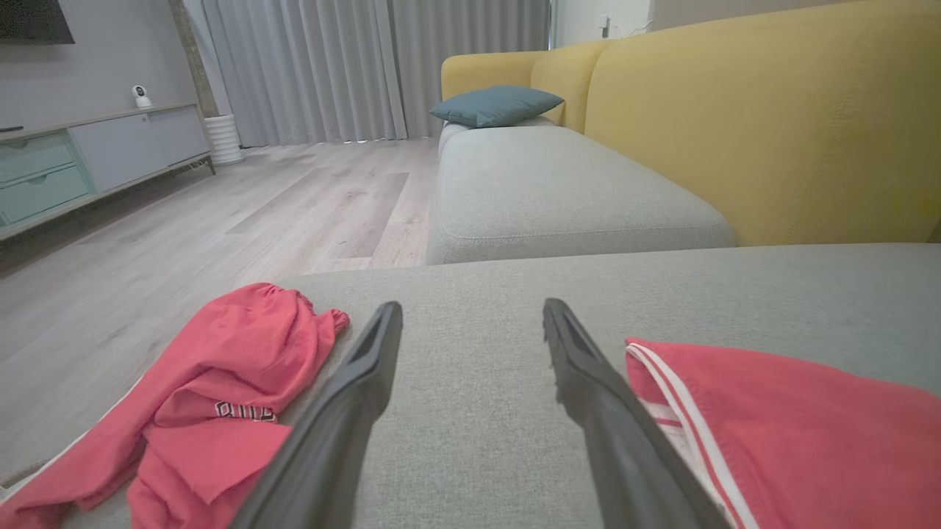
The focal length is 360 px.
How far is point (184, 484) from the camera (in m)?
0.197
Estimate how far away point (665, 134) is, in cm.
91.0
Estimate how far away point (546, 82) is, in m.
2.057
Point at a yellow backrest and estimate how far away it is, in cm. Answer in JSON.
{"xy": [773, 107], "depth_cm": 58.9}
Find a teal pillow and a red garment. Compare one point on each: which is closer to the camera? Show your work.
Teal pillow: pixel (501, 105), depth: about 159.6 cm
Red garment: pixel (194, 419), depth: about 22.3 cm
Comparison: 22.3 < 159.6
Closer to the camera: red garment
